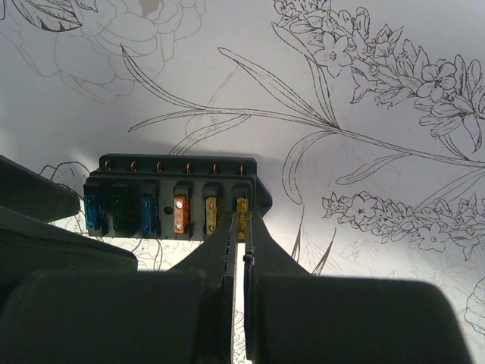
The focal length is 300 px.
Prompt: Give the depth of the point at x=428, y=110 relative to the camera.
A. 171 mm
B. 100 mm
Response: A.

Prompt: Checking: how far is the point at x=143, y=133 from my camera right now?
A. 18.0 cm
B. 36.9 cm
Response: A.

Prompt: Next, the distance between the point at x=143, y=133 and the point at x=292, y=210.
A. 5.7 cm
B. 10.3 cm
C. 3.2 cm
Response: B.

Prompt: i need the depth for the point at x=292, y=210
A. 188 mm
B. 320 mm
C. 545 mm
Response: A.

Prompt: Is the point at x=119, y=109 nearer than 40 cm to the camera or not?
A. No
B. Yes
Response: B.

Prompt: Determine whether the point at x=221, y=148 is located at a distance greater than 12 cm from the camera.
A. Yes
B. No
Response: A.

